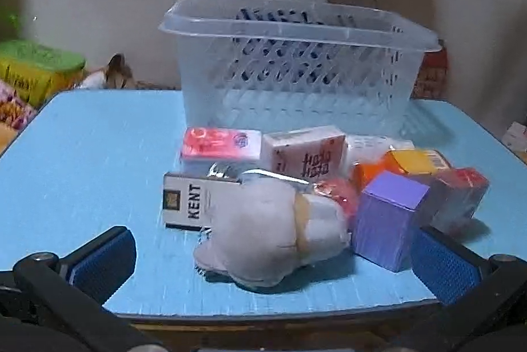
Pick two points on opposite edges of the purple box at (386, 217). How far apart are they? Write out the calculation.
Real size ≈ 6.3 cm
Opposite edges: (372, 261), (400, 175)
Size in pixels = √((400 − 372)² + (261 − 175)²) = 90 px
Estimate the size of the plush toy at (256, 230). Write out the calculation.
Real size ≈ 7.6 cm
Opposite edges: (213, 215), (329, 257)
Size in pixels = √((329 − 213)² + (257 − 215)²) = 123 px
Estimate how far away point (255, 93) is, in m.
0.415
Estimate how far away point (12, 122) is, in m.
0.921
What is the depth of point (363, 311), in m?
0.241
